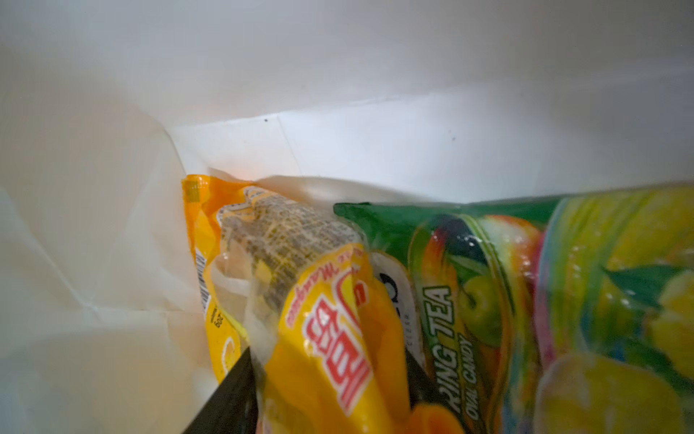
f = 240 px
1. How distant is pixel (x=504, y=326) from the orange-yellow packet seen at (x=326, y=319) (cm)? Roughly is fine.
About 7cm.
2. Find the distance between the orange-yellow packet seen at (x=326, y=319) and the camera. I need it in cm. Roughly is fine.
About 7cm.
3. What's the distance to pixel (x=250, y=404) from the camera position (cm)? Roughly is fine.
About 8cm.
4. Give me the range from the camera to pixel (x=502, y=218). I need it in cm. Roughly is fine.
About 9cm.
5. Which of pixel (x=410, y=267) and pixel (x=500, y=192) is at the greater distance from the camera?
Pixel (x=410, y=267).
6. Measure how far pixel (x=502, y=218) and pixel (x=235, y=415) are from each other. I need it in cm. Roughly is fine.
About 10cm.
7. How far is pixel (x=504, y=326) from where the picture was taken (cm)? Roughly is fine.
About 9cm.
